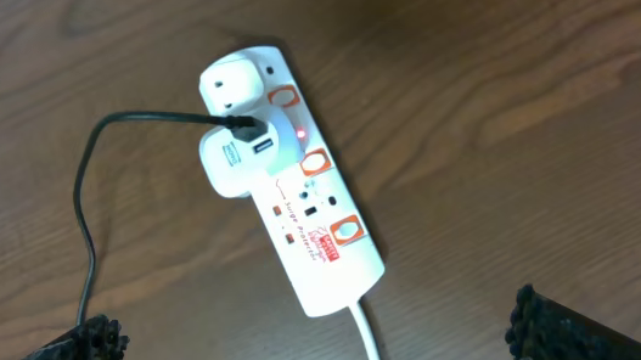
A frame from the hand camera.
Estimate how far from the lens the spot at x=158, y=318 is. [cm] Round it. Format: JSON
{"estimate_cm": 32}
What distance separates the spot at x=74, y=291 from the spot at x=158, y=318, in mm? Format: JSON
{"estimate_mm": 85}
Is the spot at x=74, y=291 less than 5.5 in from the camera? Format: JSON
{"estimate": false}
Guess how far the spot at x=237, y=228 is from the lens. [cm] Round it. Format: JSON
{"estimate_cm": 32}
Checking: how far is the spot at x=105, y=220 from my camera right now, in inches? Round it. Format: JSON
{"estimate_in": 13}
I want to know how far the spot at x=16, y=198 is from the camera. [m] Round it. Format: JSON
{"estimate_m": 0.35}
